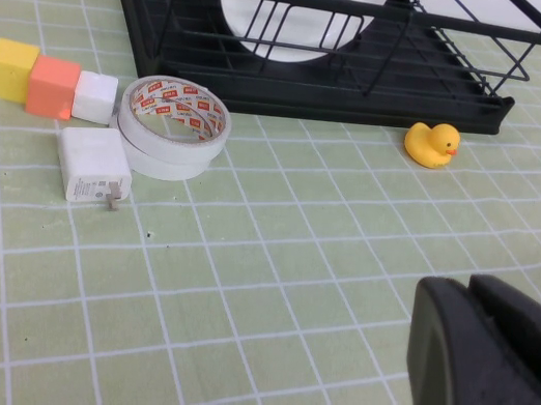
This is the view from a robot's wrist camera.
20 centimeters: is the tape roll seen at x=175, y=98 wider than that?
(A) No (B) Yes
(A) No
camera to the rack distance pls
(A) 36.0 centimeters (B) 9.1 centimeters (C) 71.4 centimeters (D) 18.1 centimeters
(C) 71.4 centimeters
